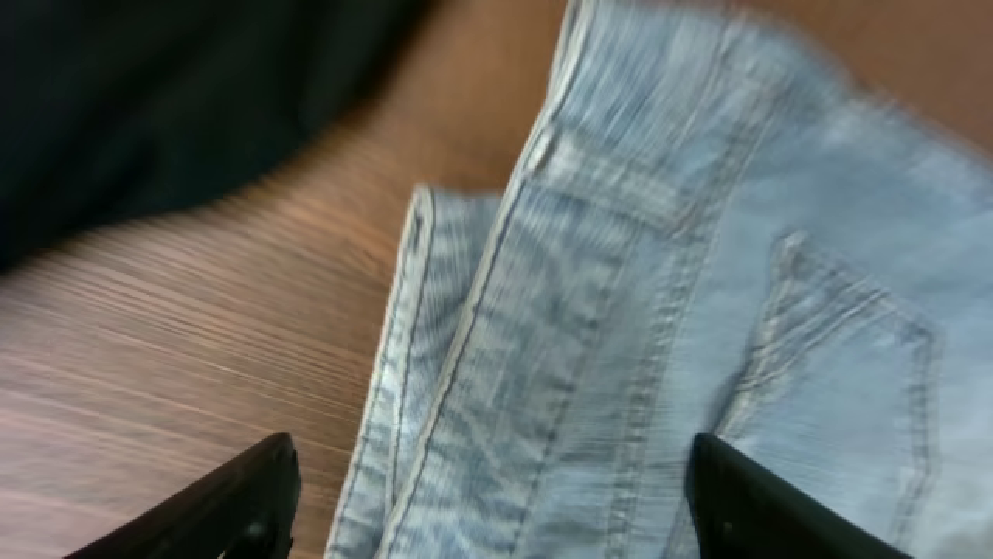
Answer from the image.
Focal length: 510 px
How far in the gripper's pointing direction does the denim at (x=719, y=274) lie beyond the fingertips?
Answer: Approximately 0.112 metres.
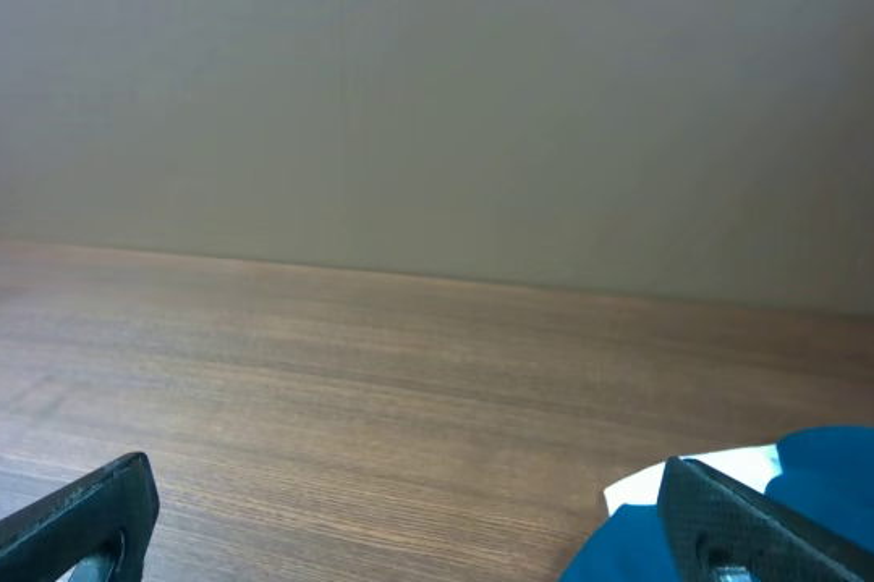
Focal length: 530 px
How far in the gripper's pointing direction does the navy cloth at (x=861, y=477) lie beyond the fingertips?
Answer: Approximately 0.167 metres.
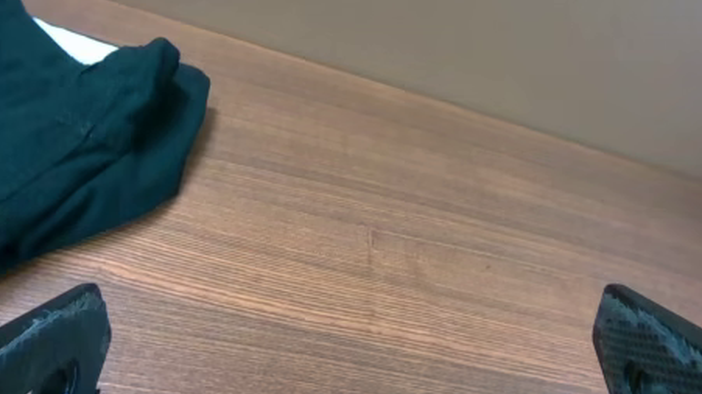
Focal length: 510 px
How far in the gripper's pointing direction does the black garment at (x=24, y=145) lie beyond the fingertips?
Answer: Approximately 0.185 metres.
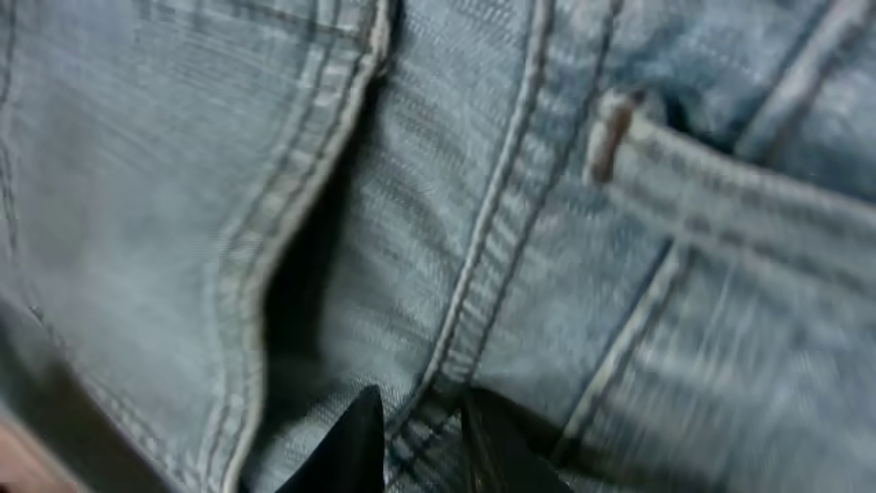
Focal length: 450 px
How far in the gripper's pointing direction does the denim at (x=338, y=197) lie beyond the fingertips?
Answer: Approximately 0.024 metres.
